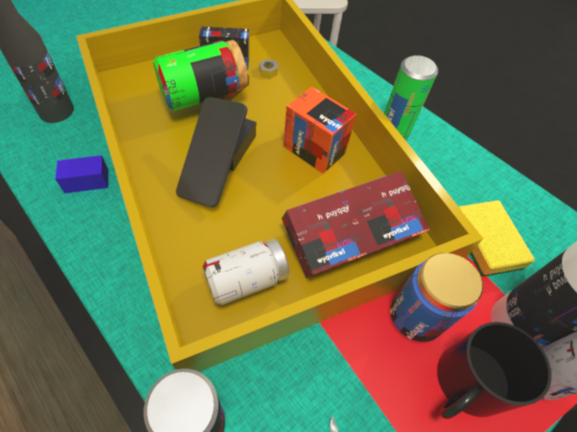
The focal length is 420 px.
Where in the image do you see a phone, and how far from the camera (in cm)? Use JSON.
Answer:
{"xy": [211, 151], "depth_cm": 60.9}

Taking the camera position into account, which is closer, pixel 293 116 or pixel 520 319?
pixel 520 319

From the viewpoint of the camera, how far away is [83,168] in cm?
60.4

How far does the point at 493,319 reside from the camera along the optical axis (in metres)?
0.556

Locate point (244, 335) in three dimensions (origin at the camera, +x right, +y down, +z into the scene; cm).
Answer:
(-4.8, 13.0, 45.3)

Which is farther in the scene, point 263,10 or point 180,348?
point 263,10

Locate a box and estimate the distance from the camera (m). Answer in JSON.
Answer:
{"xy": [317, 129], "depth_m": 0.609}

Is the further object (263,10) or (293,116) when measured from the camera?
(263,10)

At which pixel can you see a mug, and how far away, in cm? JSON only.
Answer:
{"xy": [497, 367], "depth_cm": 52.5}

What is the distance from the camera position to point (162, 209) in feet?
2.013

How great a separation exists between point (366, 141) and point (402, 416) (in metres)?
0.409

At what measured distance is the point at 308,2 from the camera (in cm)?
148.9

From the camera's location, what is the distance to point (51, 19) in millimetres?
852

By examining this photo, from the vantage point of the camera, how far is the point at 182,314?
0.530 metres

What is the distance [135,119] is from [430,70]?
477mm

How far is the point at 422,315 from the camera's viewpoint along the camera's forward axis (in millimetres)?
477

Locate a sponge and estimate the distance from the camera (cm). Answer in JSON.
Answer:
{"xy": [497, 240], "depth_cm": 59.6}

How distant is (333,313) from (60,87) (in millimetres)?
560

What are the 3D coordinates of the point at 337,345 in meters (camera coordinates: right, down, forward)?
(0.061, 0.162, 0.527)

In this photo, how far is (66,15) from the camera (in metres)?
0.864

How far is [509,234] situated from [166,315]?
47.0cm
